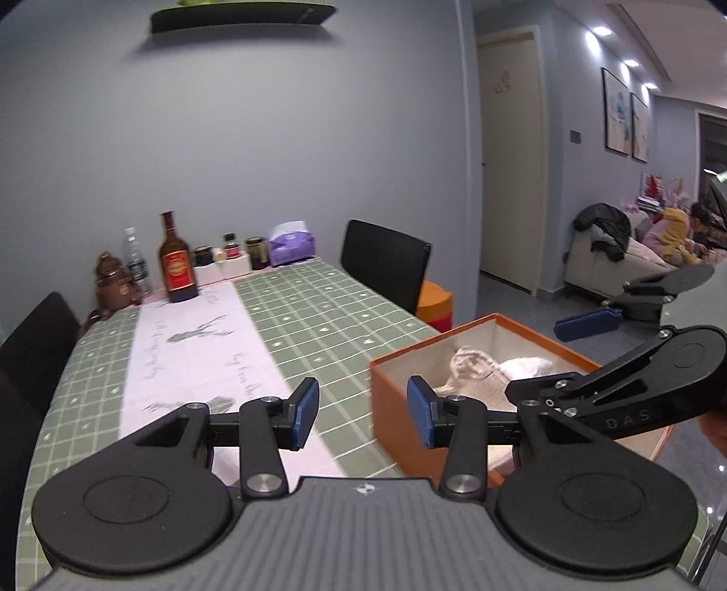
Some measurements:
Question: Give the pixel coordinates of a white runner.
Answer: x=191, y=346

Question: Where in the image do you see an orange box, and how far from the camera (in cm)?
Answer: x=400, y=359, 39.3 cm

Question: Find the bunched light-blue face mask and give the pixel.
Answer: I don't see any bunched light-blue face mask in this image.

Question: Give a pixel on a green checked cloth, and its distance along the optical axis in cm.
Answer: x=318, y=309, 76.3 cm

